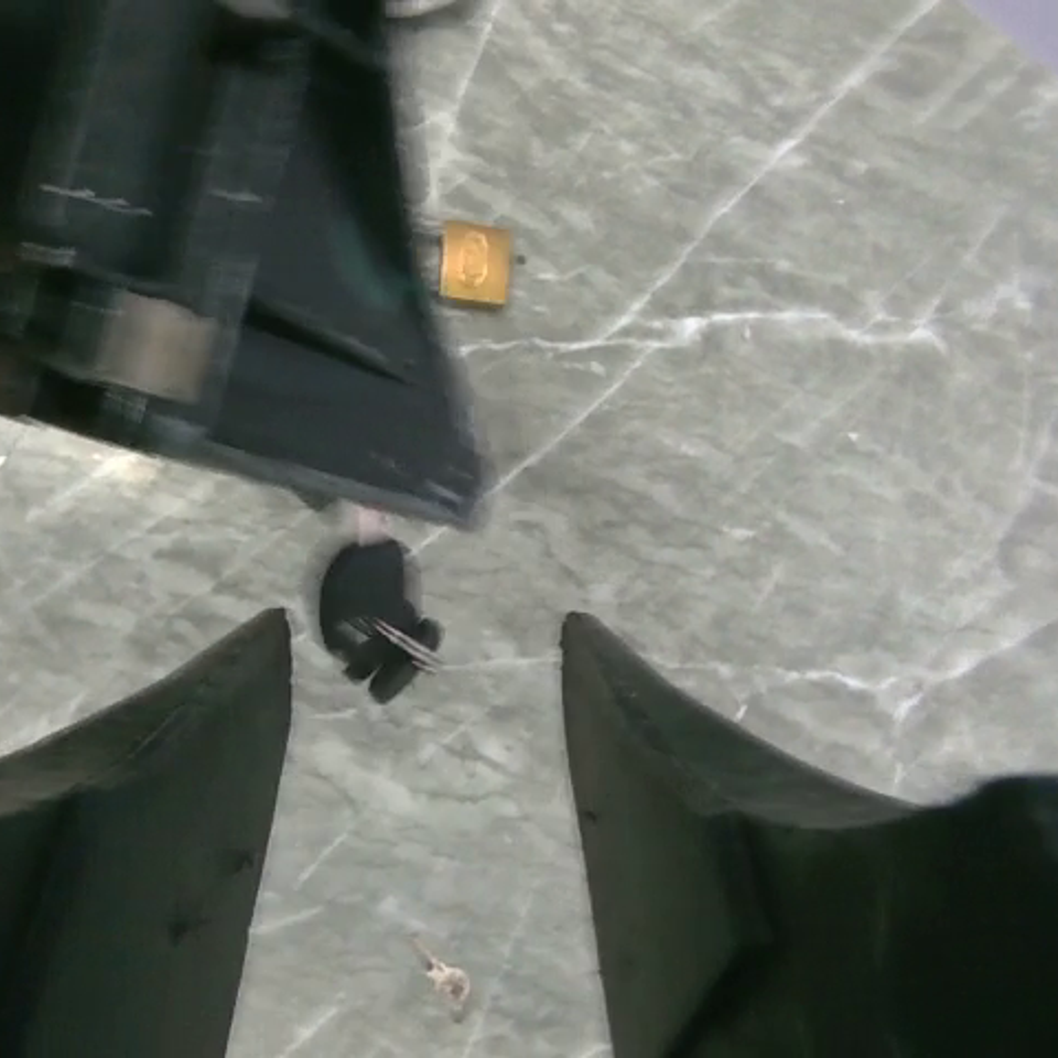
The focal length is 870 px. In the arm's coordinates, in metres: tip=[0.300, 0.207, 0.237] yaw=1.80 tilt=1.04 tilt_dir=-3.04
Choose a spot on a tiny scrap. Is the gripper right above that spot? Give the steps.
Tiny scrap: pixel (439, 977)
Spot straight below the gripper: (338, 647)
Error right in the picture ≈ 0.045 m
Error up in the picture ≈ -0.138 m
Picture right, in the arm's axes = (cos(yaw), sin(yaw)) = (cos(1.80), sin(1.80)) = (-0.227, 0.974)
Picture up, in the arm's axes = (-sin(yaw), cos(yaw)) = (-0.974, -0.227)
Move = error right × picture right + error up × picture up = 0.045 × (-0.227, 0.974) + (-0.138) × (-0.974, -0.227) = (0.124, 0.075) m
New position = tip + move = (0.300, 0.207) + (0.124, 0.075) = (0.424, 0.282) m
Length of the move = √(0.124² + 0.075²) = 0.145 m
Lined up (within 0.02 m)? 0.145 ≥ 0.02, so no
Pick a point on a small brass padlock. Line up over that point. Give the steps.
Small brass padlock: pixel (472, 263)
Spot straight below the gripper: (338, 647)
Error right in the picture ≈ 0.056 m
Error up in the picture ≈ 0.173 m
Picture right, in the arm's axes = (cos(yaw), sin(yaw)) = (cos(1.80), sin(1.80)) = (-0.227, 0.974)
Picture up, in the arm's axes = (-sin(yaw), cos(yaw)) = (-0.974, -0.227)
Move = error right × picture right + error up × picture up = 0.056 × (-0.227, 0.974) + 0.173 × (-0.974, -0.227) = (-0.181, 0.015) m
New position = tip + move = (0.300, 0.207) + (-0.181, 0.015) = (0.119, 0.222) m
Length of the move = √((-0.181)² + 0.015²) = 0.182 m
Lined up to begin with (within 0.02 m)? 0.182 ≥ 0.02, so no
